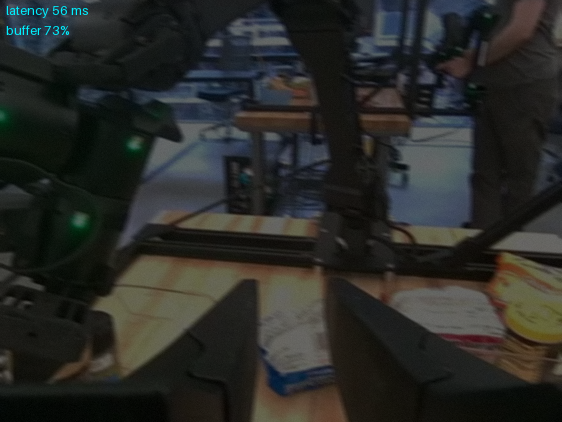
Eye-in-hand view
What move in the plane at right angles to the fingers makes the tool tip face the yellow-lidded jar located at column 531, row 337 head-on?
right by 22.8 cm, down by 16.3 cm

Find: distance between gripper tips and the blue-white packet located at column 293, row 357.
34.6 cm

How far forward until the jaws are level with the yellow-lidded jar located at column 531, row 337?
21.4 cm

